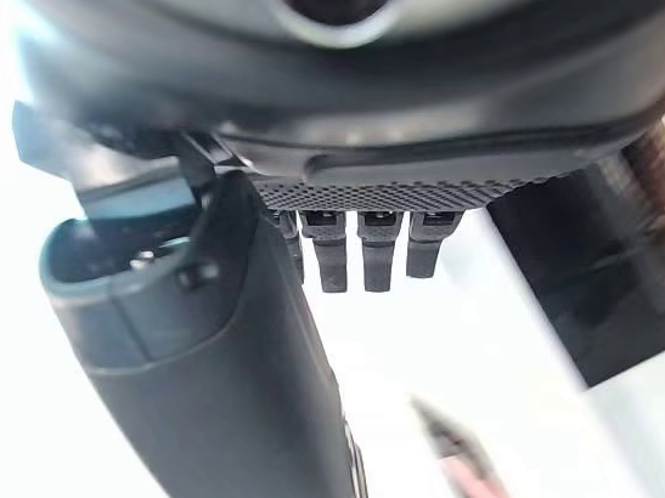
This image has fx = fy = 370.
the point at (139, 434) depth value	2.3 inches
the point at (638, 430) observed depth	7.3 inches
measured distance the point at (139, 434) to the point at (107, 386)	0.4 inches
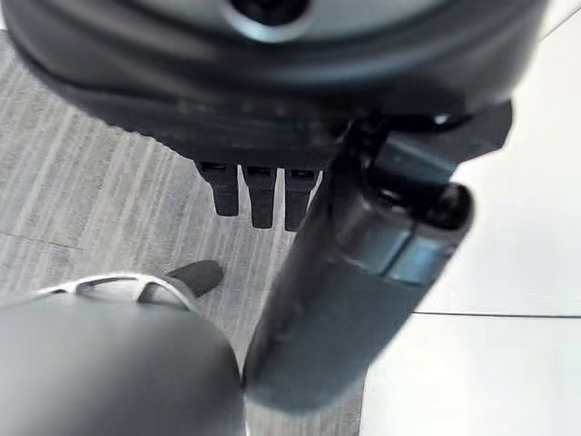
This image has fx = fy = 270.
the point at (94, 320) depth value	4.0 inches
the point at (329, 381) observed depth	3.2 inches
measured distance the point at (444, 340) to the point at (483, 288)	4.7 inches
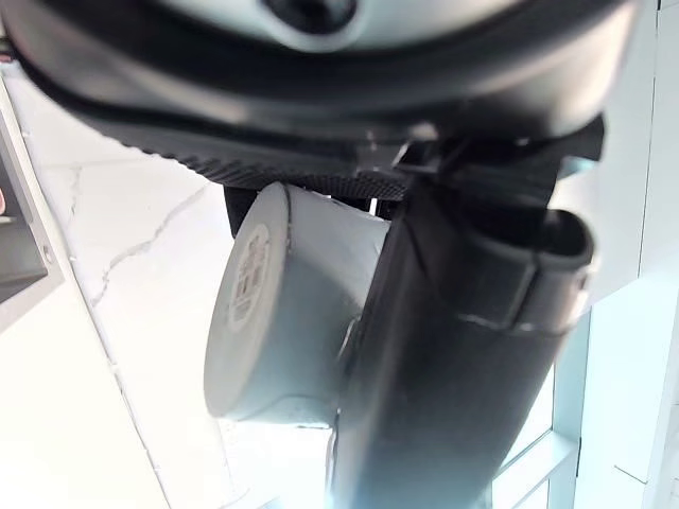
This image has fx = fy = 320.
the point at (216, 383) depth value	3.5 inches
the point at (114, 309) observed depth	25.8 inches
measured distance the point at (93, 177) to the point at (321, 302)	28.9 inches
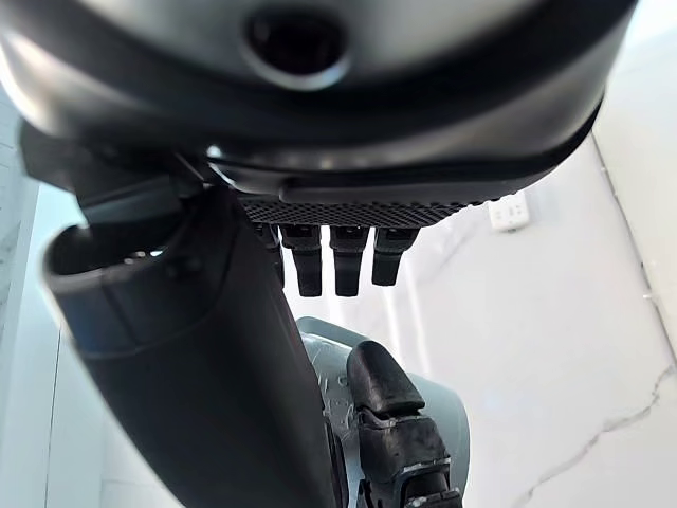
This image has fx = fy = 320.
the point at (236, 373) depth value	2.4 inches
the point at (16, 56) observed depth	1.6 inches
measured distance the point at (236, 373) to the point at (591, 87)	3.5 inches
